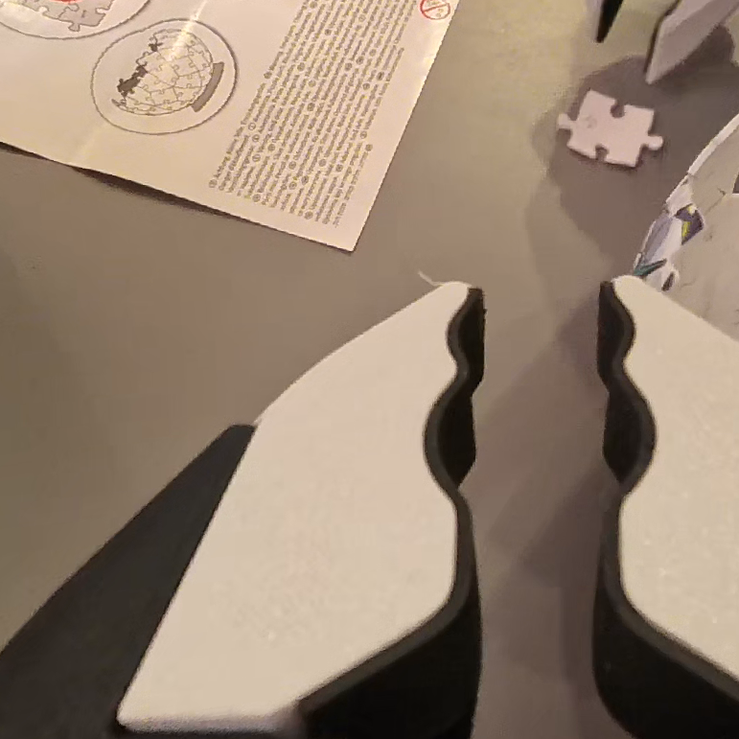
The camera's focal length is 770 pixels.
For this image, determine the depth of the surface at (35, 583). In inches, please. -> 9.8 in
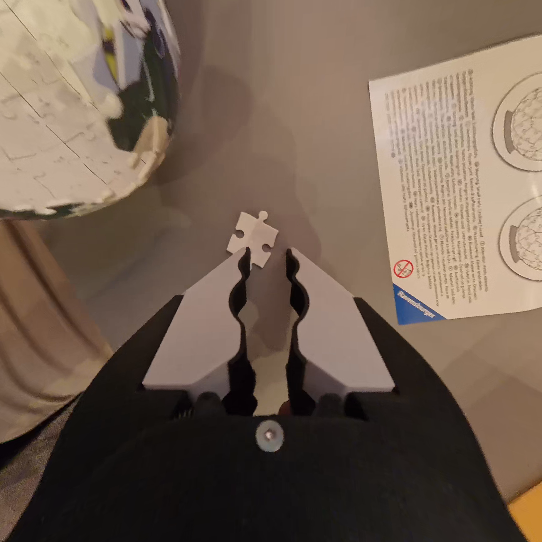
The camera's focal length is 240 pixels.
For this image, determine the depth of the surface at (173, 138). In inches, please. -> 5.8 in
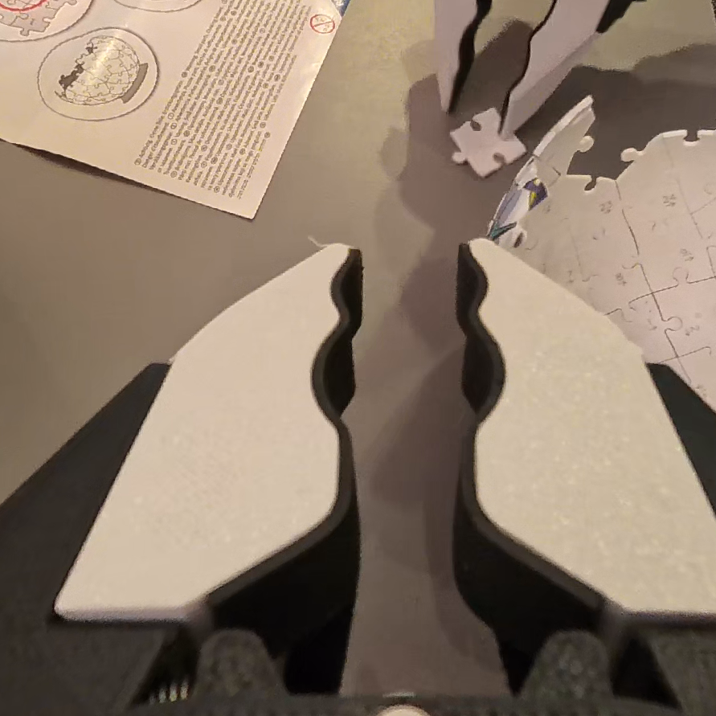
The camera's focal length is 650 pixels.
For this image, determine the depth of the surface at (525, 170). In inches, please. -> 7.4 in
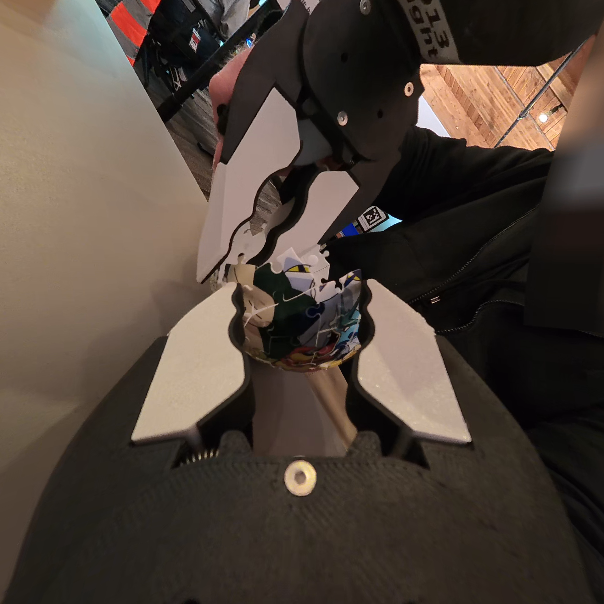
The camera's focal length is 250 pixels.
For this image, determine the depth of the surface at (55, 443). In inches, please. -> 3.6 in
